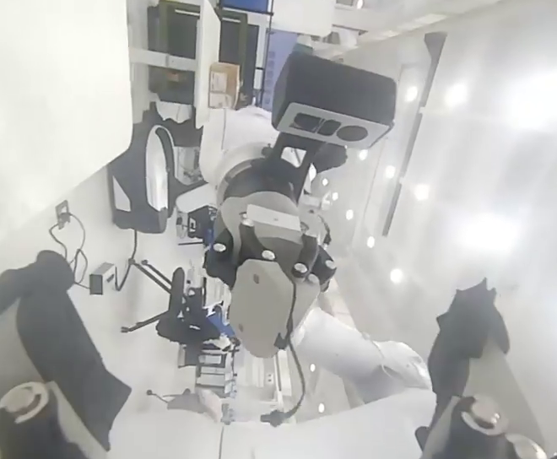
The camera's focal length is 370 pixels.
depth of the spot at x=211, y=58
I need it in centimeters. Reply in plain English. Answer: Estimated at 233cm.
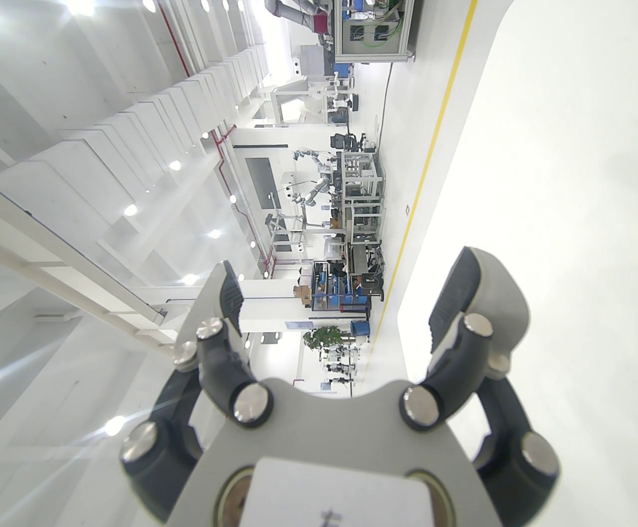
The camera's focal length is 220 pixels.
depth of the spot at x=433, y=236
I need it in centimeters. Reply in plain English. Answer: Estimated at 63cm.
